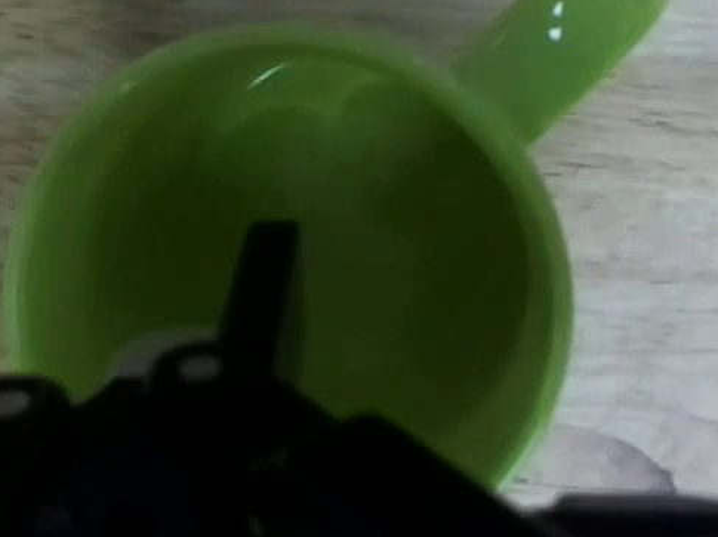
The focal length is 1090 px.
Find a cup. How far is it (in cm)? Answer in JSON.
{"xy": [280, 122], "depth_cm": 23.2}
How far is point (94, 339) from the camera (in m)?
0.18
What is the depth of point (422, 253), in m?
0.23
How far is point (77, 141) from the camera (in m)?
0.16
